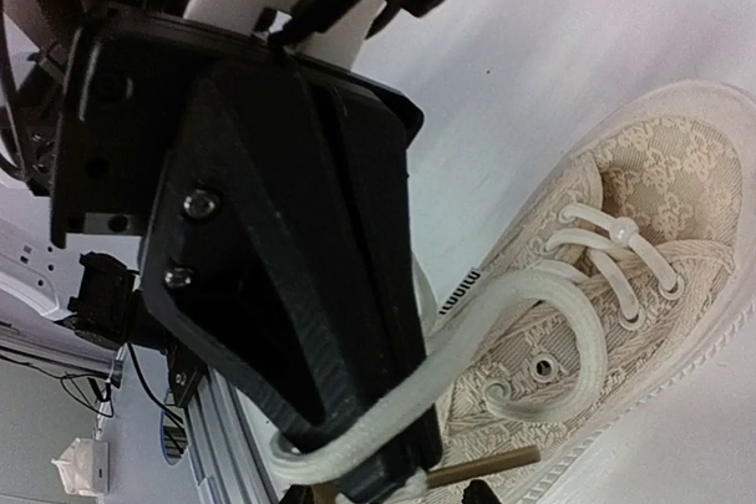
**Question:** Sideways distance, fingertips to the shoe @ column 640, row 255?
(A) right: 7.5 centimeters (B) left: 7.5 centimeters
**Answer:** (A)

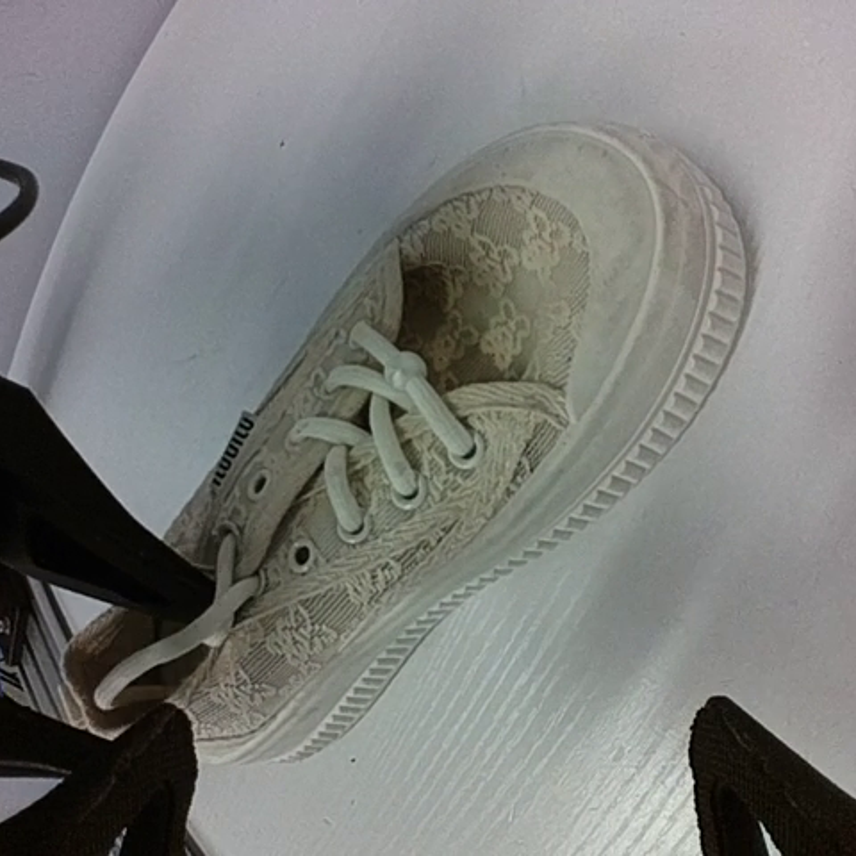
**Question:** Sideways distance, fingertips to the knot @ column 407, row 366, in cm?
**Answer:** Left: 1.0 centimeters

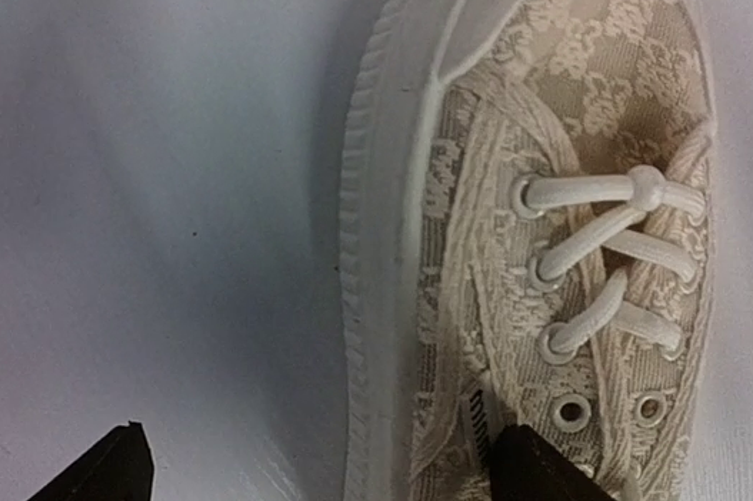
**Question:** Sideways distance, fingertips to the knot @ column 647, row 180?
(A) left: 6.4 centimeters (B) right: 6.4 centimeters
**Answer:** (B)

